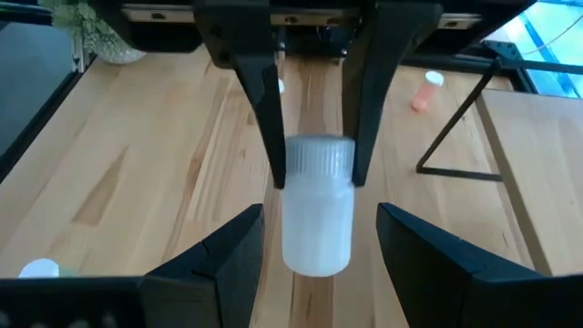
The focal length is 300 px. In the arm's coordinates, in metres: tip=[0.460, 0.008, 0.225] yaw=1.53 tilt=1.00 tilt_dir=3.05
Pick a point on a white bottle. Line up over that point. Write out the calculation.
White bottle: pixel (319, 190)
Going straight down, the gripper lands at: (318, 238)
Gap right in the image ≈ -0.002 m
Gap up in the image ≈ 0.014 m
Image right, in the arm's axes = (cos(yaw), sin(yaw)) = (cos(1.53), sin(1.53)) = (0.041, 0.999)
Image up, in the arm's axes = (-sin(yaw), cos(yaw)) = (-0.999, 0.041)
Move = gap right × image right + gap up × image up = -0.002 × (0.041, 0.999) + 0.014 × (-0.999, 0.041) = (-0.014, -0.001) m
Target = tip + move = (0.460, 0.008) + (-0.014, -0.001) = (0.446, 0.007) m
Length of the move = √((-0.014)² + (-0.001)²) = 0.014 m
Lined up already (within 0.02 m)? 0.014 < 0.02, so yes
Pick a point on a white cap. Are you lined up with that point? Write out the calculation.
White cap: pixel (41, 268)
Going straight down, the gripper lands at: (318, 238)
Gap right in the image ≈ -0.215 m
Gap up in the image ≈ 0.025 m, ignoring height (the point only appears below the landing spot because of the viewpoint)
Image right, in the arm's axes = (cos(yaw), sin(yaw)) = (cos(1.53), sin(1.53)) = (0.041, 0.999)
Image up, in the arm's axes = (-sin(yaw), cos(yaw)) = (-0.999, 0.041)
Move = gap right × image right + gap up × image up = -0.215 × (0.041, 0.999) + 0.025 × (-0.999, 0.041) = (-0.034, -0.214) m
Target = tip + move = (0.460, 0.008) + (-0.034, -0.214) = (0.426, -0.206) m
Length of the move = √((-0.034)² + (-0.214)²) = 0.217 m
Lined up (within 0.02 m)? 0.217 ≥ 0.02, so no
